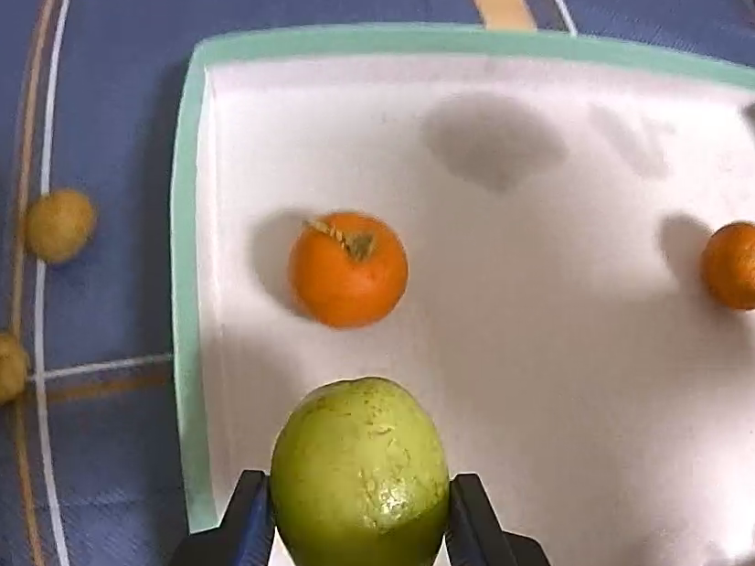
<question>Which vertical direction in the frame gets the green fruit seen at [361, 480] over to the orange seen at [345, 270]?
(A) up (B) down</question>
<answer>A</answer>
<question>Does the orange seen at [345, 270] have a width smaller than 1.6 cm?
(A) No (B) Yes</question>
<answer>A</answer>
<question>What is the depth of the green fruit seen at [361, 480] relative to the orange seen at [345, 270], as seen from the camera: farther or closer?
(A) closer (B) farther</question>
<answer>A</answer>
